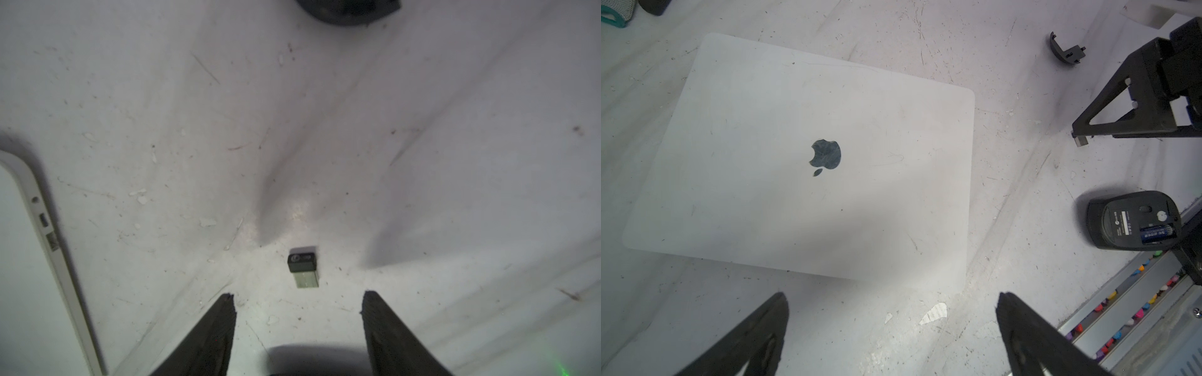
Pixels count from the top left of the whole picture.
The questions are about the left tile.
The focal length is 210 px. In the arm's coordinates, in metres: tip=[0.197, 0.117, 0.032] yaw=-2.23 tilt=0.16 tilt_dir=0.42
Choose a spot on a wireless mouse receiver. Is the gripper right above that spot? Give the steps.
Wireless mouse receiver: pixel (302, 270)
Where the gripper would land: (302, 275)
Gap right in the image ≈ 0.000 m
Gap up in the image ≈ 0.003 m
Image right, in the arm's axes = (cos(yaw), sin(yaw)) = (cos(-2.23), sin(-2.23)) = (-0.612, -0.790)
Image up, in the arm's axes = (-sin(yaw), cos(yaw)) = (0.790, -0.612)
Move = gap right × image right + gap up × image up = 0.000 × (-0.612, -0.790) + 0.003 × (0.790, -0.612) = (0.002, -0.002) m
Target = tip + move = (0.197, 0.117) + (0.002, -0.002) = (0.199, 0.115) m
Distance to move = √(0.002² + (-0.002)²) = 0.003 m
Lined up (within 0.02 m)? 0.003 < 0.02, so yes
